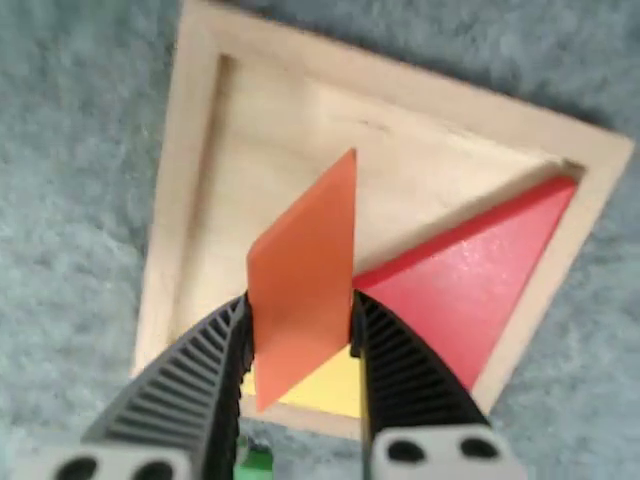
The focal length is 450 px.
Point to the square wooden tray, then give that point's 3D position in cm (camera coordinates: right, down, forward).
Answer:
(189, 200), at (-3.7, -1.2, 13.0)

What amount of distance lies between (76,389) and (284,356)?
3.63 inches

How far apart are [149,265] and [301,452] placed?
97mm

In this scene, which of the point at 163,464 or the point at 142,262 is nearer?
the point at 163,464

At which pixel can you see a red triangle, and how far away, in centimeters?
(480, 281), 13.7 centimeters

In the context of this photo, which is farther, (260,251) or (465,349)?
(465,349)

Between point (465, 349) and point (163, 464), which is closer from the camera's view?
point (163, 464)

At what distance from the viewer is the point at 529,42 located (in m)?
0.12

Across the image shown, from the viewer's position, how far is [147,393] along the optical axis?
8.7 cm

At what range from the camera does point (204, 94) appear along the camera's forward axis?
0.12 meters

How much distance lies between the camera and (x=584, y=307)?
0.500 feet

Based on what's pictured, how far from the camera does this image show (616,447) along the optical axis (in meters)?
0.18

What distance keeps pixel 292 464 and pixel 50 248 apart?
120mm

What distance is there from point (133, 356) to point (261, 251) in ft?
0.26

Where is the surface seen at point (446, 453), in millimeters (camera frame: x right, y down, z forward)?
(20, 34, 71)

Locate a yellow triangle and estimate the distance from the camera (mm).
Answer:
(329, 385), 153 mm

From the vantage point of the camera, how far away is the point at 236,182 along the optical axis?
133 millimetres

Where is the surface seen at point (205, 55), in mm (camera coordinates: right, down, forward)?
(-28, -46, 112)

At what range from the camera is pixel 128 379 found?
0.16 m

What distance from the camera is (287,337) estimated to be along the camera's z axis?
4.72 inches
